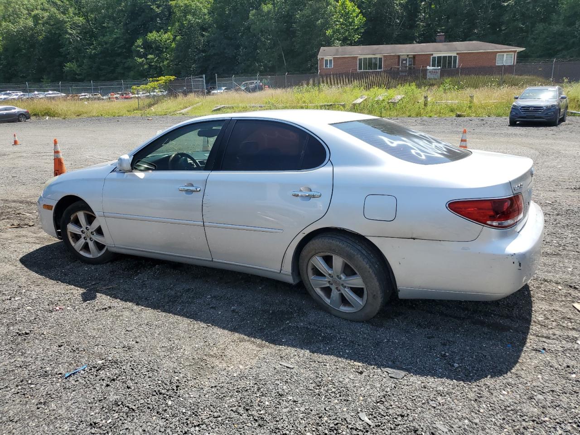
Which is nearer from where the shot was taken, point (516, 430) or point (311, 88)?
point (516, 430)

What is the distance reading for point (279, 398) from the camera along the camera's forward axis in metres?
2.89

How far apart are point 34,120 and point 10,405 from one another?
33276mm

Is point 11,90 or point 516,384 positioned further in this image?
point 11,90

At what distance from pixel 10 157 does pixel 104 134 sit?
6272 mm

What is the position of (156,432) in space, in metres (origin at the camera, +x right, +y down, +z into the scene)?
(-0.75, 1.20, 2.64)

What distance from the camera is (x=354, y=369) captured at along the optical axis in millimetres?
3146

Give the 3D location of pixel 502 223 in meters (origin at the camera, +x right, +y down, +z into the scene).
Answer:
(1.45, 0.04, 3.23)

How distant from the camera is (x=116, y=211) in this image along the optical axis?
15.6 ft

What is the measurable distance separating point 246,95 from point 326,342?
30.2 m

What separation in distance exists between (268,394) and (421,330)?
1335mm

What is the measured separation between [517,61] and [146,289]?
2478 inches

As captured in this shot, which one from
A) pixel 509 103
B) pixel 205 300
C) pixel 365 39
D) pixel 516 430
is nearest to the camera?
pixel 516 430

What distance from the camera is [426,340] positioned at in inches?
136

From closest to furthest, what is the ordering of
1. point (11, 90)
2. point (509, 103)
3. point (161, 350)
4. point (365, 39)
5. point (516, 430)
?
point (516, 430) → point (161, 350) → point (509, 103) → point (11, 90) → point (365, 39)

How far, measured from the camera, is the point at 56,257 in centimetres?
548

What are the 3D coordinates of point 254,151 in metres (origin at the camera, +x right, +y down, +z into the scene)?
(-0.31, -0.58, 4.16)

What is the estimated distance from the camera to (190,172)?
4.40 meters

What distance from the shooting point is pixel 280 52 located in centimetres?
7262

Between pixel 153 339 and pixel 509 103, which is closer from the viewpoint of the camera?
pixel 153 339

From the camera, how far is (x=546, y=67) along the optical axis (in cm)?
3262

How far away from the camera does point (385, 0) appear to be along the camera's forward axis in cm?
7212

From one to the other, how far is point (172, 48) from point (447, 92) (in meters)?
62.2
